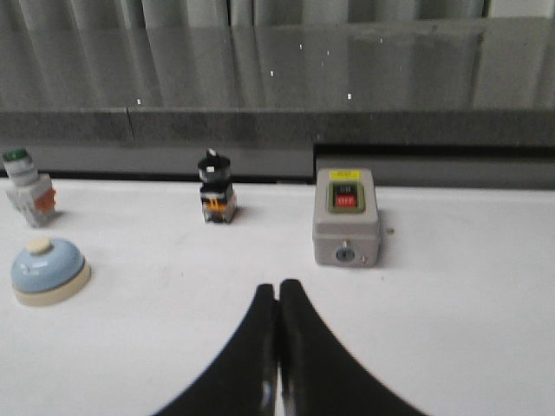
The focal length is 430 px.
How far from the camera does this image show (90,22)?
1.10m

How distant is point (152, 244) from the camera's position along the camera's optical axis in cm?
44.1

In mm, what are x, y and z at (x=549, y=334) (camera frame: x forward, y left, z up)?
(313, -200, -99)

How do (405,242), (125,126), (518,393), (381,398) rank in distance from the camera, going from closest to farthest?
(381,398)
(518,393)
(405,242)
(125,126)

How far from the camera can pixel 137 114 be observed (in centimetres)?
51.0

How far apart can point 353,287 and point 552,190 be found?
291 millimetres

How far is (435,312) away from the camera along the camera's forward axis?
13.31 inches

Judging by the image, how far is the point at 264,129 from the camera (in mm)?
492

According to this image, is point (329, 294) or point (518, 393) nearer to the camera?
point (518, 393)

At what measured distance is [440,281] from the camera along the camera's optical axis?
36.8 centimetres

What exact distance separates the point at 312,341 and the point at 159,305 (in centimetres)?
30.7

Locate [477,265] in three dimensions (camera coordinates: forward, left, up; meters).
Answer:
(0.384, -0.181, -0.060)

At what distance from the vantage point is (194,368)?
0.31 m

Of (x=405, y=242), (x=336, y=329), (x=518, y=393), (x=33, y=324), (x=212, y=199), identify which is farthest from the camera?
(x=212, y=199)

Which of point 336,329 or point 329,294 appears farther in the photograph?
point 329,294

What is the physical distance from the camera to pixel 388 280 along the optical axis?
37.4cm

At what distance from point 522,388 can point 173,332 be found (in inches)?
9.75

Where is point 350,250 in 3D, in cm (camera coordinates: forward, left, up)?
(37.9, -6.7, -4.7)

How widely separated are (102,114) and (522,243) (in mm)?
476

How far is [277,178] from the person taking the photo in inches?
21.40

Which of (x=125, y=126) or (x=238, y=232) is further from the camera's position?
(x=125, y=126)

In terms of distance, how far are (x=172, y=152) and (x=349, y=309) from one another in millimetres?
312

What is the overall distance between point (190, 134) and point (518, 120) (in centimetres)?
35.7
